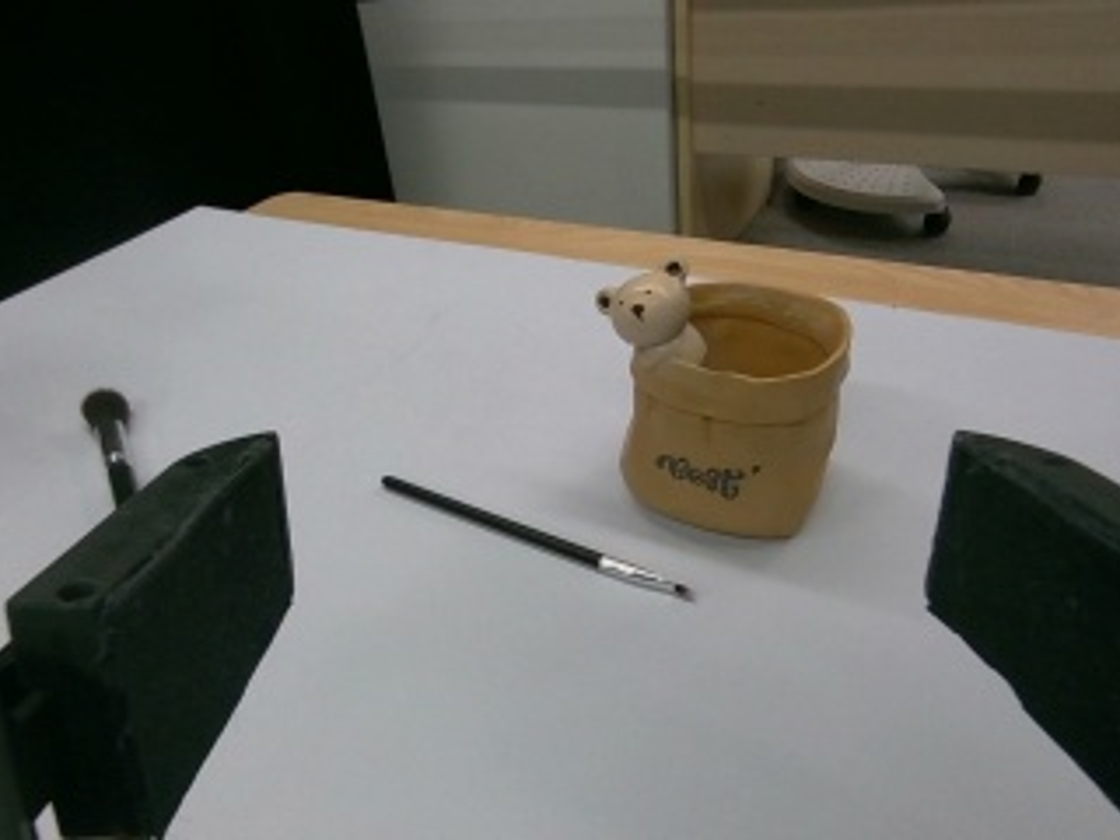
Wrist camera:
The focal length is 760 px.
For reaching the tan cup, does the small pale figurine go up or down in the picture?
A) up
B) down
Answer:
B
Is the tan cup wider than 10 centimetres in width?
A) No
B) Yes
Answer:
A
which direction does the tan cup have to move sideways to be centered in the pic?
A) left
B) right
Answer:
A
